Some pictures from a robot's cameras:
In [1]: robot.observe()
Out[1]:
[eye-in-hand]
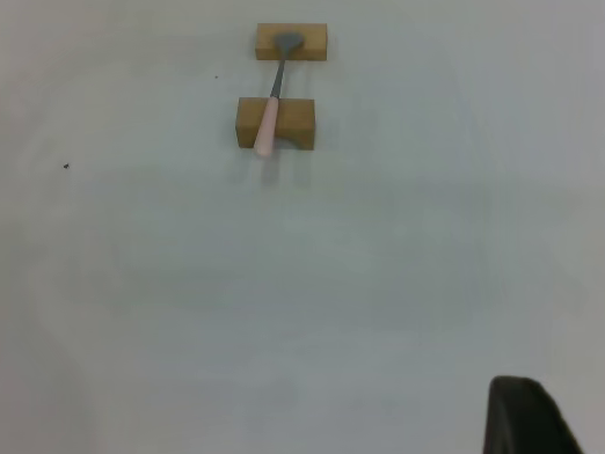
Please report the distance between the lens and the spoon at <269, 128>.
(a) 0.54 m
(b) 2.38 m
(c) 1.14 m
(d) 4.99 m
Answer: a
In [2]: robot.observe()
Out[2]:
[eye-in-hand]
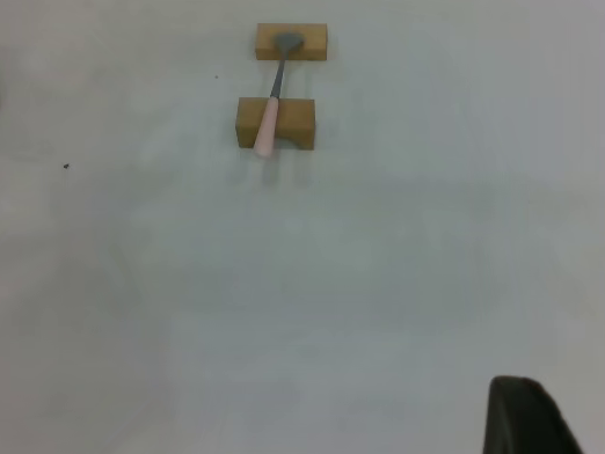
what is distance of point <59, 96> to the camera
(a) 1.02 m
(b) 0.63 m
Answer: b
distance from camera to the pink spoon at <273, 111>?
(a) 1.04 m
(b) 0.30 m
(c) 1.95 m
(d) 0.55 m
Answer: d
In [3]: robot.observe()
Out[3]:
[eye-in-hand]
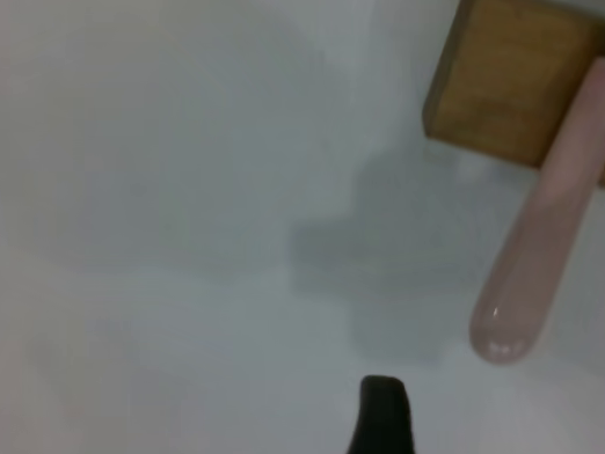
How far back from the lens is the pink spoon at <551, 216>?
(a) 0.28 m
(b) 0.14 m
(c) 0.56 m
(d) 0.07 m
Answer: b
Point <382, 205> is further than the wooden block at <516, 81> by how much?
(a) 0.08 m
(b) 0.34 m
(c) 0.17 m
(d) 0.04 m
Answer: d
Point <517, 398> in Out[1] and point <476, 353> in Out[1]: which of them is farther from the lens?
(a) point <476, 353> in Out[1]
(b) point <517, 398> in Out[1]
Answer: a
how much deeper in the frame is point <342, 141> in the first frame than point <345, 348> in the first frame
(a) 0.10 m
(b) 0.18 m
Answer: a
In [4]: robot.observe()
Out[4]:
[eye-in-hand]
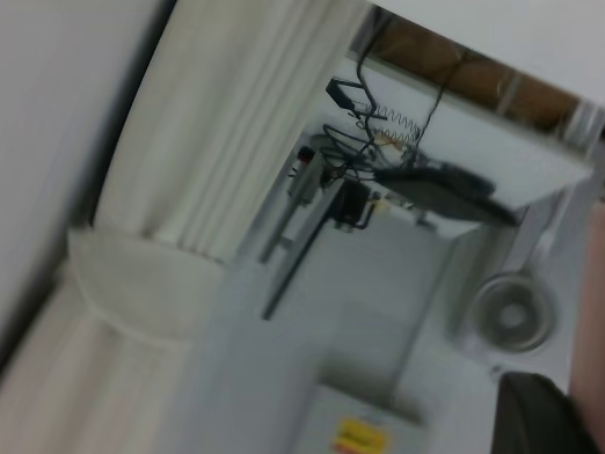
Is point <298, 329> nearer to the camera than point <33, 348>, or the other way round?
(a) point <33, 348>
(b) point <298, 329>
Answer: a
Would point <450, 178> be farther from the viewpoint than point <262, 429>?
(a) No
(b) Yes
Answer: a
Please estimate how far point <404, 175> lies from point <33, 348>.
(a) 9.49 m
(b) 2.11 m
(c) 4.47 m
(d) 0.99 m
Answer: d
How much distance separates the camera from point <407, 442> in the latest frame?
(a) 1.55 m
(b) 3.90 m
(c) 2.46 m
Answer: c
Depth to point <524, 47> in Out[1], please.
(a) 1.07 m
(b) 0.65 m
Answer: b
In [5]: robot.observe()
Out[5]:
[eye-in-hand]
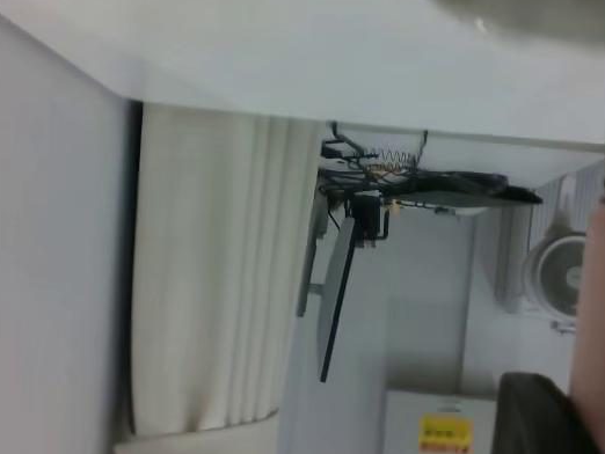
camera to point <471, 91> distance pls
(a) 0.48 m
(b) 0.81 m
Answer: a
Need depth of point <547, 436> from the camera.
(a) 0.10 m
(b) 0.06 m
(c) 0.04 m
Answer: a
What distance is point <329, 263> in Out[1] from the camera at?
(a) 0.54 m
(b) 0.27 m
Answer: a
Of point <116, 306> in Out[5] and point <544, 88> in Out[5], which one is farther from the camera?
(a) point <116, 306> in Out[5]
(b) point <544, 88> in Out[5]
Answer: a
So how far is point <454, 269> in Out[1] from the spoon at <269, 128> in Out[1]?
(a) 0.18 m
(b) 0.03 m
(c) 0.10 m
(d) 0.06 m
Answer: a
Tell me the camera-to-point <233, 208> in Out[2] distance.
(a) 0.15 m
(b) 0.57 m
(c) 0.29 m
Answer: b
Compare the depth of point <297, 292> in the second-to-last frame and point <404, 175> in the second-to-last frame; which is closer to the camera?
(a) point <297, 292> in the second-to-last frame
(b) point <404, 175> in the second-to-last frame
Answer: b
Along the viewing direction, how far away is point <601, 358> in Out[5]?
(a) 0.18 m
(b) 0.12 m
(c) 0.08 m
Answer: b
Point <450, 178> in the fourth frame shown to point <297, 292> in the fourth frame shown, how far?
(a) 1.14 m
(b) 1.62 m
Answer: a
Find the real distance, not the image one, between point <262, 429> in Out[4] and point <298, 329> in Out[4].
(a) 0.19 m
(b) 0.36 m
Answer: b
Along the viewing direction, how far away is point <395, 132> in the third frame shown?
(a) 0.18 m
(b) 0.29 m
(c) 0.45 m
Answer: a
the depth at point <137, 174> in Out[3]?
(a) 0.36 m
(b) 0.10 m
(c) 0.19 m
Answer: c
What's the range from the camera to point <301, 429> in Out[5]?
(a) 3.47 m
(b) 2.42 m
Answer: b
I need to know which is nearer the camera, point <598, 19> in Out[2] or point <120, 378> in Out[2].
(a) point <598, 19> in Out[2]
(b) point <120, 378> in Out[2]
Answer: b
